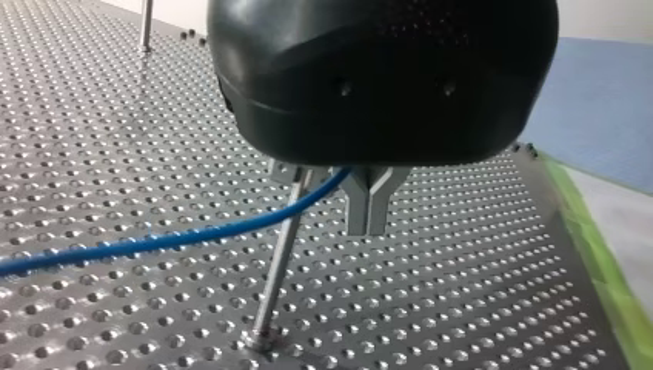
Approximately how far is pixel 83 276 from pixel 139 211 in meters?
0.071

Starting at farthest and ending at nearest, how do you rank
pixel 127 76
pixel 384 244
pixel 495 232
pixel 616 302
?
pixel 127 76
pixel 495 232
pixel 616 302
pixel 384 244

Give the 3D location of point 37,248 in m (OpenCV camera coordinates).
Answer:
(-0.169, 0.028, 0.269)

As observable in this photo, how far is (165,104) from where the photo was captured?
19.24 inches

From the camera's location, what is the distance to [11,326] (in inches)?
8.76

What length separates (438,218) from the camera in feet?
1.457

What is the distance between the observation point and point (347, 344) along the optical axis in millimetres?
274

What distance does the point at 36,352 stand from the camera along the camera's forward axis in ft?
0.706

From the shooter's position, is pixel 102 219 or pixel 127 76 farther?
pixel 127 76

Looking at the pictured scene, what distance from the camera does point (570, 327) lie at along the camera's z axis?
1.159 feet

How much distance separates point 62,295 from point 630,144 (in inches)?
35.68

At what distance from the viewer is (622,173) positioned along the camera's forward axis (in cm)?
78.7

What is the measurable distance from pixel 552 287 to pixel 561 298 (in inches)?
0.49

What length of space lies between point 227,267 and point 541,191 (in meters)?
0.436

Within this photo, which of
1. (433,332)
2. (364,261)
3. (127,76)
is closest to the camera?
(433,332)

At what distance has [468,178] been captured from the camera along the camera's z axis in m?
0.556

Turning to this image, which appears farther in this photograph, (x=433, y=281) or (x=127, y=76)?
(x=127, y=76)

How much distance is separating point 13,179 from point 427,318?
29.4cm

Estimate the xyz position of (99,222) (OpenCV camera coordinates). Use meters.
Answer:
(-0.150, 0.015, 0.303)

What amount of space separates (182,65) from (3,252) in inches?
15.74

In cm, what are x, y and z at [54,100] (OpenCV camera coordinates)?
(-25.2, -9.0, 42.7)

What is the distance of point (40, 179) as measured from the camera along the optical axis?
1.061ft

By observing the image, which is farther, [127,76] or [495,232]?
[127,76]
